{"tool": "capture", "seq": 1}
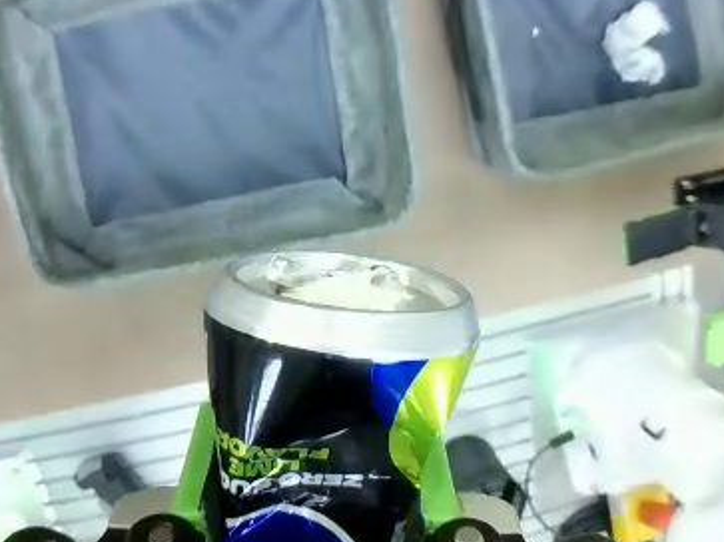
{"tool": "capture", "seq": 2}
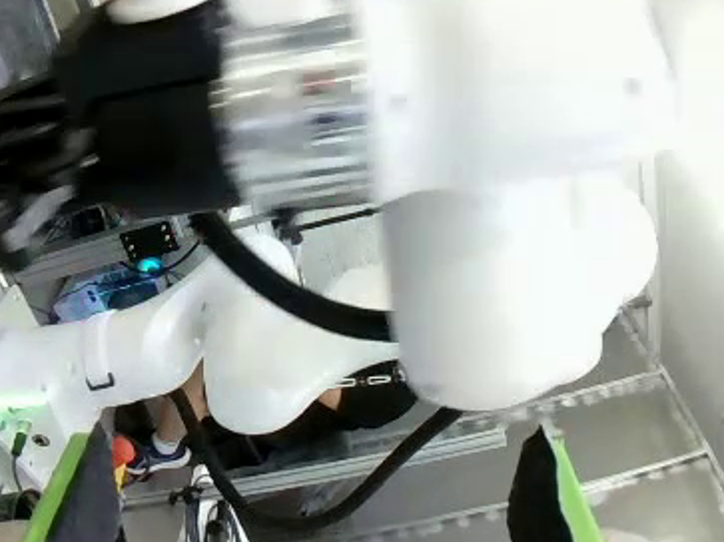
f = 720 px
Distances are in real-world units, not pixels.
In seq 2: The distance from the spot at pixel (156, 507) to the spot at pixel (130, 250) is 1.058 m.
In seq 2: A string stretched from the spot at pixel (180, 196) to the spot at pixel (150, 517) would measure 0.955 m.
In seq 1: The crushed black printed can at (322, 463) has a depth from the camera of 0.120 m.
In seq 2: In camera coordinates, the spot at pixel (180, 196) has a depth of 0.277 m.
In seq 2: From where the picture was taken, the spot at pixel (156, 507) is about 1.103 m away.
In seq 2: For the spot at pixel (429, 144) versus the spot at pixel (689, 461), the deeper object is the spot at pixel (689, 461).
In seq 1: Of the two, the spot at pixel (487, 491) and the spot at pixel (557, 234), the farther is the spot at pixel (487, 491).
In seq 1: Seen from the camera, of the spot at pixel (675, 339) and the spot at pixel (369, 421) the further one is the spot at pixel (675, 339).
